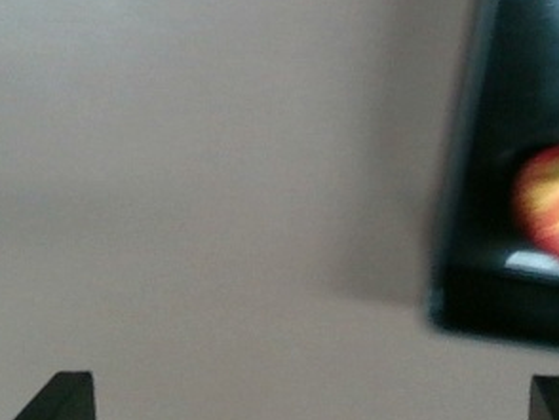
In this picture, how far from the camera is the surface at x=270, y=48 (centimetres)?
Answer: Around 47.8 cm
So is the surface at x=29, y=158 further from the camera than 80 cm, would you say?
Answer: No
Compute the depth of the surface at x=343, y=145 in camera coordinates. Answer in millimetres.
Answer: Around 491 mm
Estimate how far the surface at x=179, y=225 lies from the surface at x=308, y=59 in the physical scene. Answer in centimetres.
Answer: Around 14.4 cm
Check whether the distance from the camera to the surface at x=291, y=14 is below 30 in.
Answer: Yes
